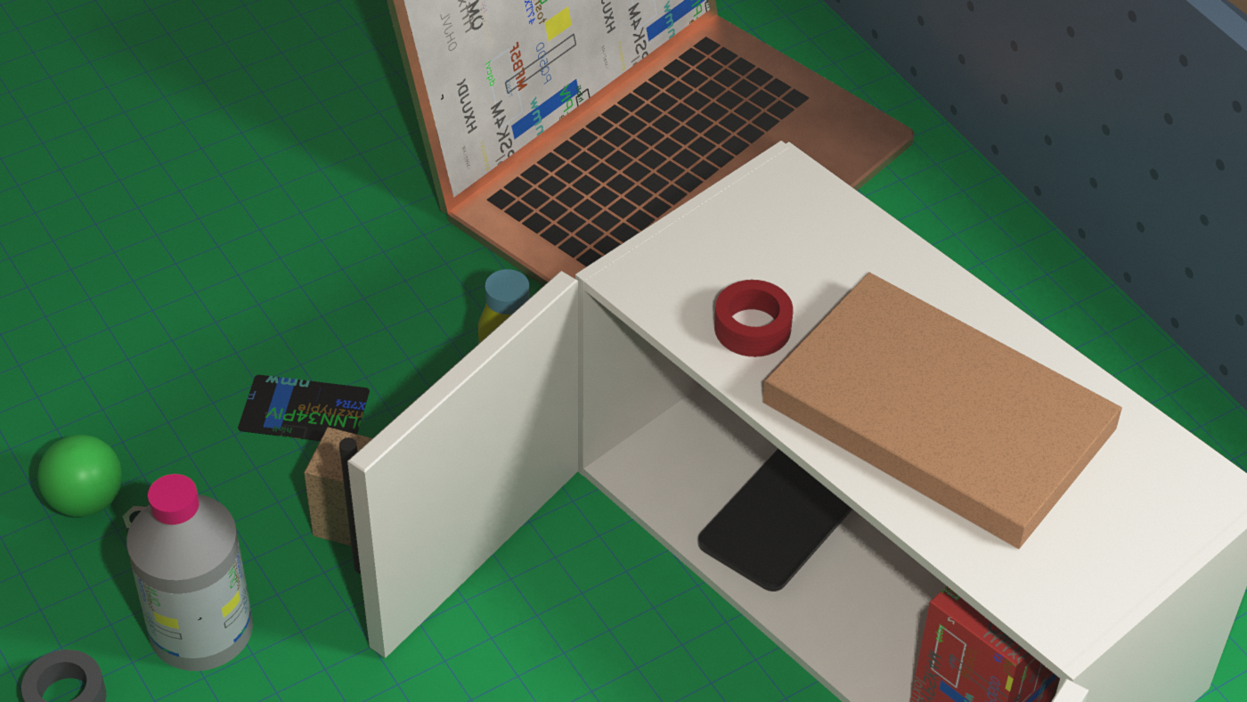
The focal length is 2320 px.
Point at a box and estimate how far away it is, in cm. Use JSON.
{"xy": [942, 408], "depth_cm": 140.0}
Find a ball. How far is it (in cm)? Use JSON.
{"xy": [79, 476], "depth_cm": 157.6}
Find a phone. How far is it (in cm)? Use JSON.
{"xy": [773, 523], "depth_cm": 160.0}
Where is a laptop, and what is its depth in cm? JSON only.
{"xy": [608, 118], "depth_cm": 187.4}
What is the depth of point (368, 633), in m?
1.53
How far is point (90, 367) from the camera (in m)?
1.71
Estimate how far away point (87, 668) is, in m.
1.51
